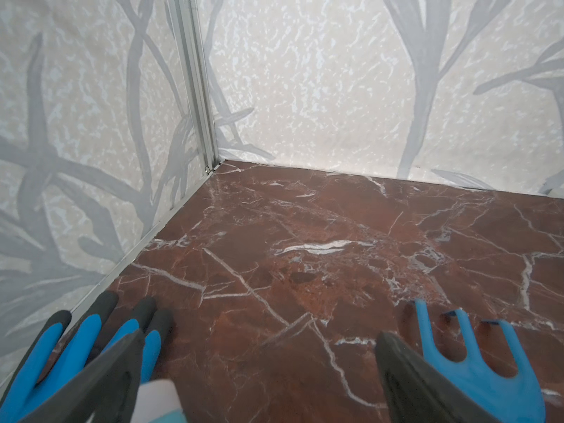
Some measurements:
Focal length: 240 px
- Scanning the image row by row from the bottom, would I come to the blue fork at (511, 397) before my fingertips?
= yes
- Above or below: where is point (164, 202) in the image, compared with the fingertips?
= above
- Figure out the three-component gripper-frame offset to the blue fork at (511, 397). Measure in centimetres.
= right by 17.1, down by 8.9, forward by 2.6
